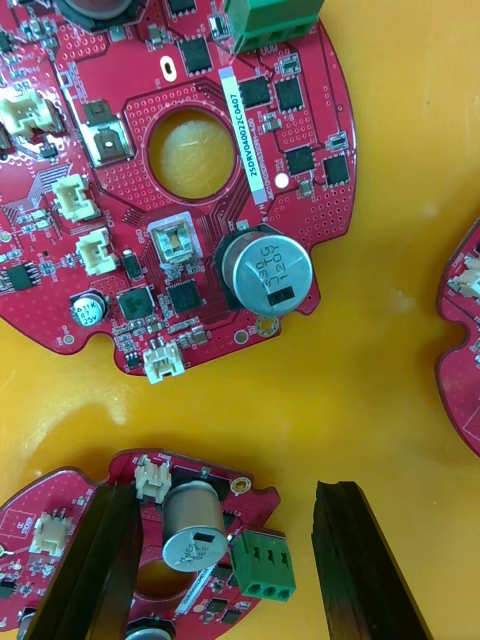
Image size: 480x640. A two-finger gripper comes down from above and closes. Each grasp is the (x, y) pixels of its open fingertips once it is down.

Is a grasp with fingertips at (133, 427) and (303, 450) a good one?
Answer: No

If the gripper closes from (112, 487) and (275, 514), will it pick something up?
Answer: Yes

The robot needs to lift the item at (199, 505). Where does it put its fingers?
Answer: [[118, 532], [261, 502]]

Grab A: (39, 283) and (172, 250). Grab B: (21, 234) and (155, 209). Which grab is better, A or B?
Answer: B

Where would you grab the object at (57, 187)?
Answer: [[21, 246], [156, 202]]

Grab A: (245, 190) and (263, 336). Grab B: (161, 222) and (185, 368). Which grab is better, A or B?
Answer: A

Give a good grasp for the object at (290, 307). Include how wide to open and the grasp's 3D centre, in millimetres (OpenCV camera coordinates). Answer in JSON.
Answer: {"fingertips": [[207, 335], [306, 189]], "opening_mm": 39, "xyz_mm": [6, -10, 87]}

